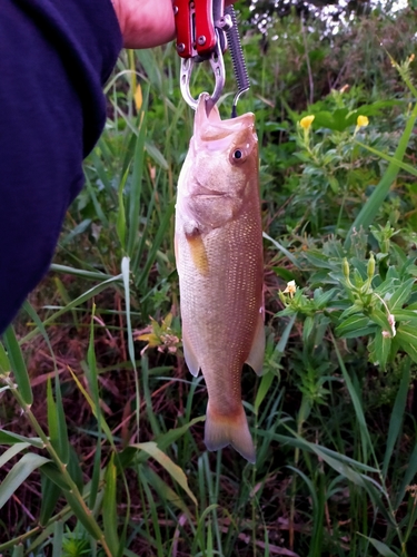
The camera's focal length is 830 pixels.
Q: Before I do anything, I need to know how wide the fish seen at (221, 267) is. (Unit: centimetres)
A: about 6.3 cm
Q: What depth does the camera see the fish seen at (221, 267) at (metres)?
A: about 0.613 m
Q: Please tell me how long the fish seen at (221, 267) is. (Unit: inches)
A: about 10.4 in
